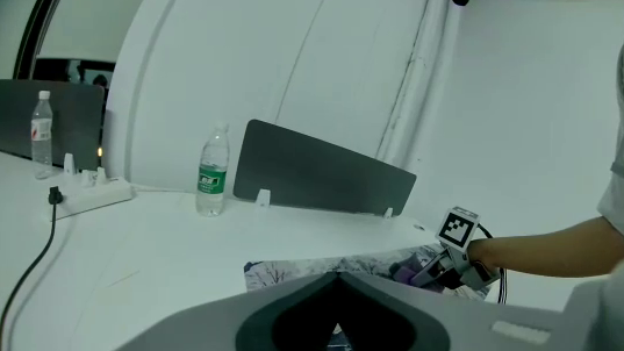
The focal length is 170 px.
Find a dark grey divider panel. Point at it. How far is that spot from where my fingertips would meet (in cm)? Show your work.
Where the fingertips would meet: at (347, 269), depth ≈ 11.0 cm
Dark grey divider panel: at (327, 170), depth ≈ 59.9 cm
Ahead = object depth − fingertip depth = 59.9 − 11.0 = 48.9 cm
Right of the fingertips ≈ -3.6 cm
Down from the fingertips ≈ -11.9 cm
Distance = √(ahead² + right² + down²) = √(48.9² + (-3.6)² + (-11.9)²) = 50.5 cm
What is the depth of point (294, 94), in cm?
56.6
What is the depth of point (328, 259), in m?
0.39
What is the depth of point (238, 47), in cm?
41.7
